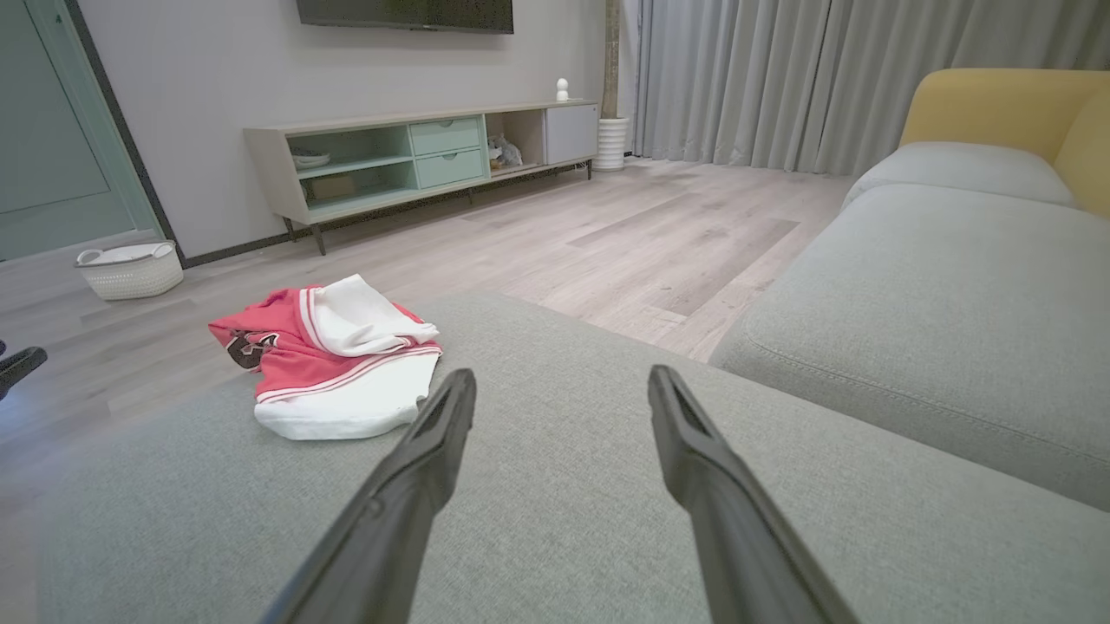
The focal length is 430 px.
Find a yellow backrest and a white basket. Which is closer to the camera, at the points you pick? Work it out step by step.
Yellow backrest: pixel (996, 105), depth ≈ 183.9 cm
White basket: pixel (130, 269), depth ≈ 151.0 cm
Compare the depths: 151.0 < 183.9
Closer: white basket
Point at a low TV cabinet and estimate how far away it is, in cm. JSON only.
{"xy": [424, 160], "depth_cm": 206.4}
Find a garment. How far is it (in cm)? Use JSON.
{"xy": [335, 364], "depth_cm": 40.8}
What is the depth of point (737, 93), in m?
3.199
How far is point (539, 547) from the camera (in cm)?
24.8
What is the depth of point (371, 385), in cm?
38.6
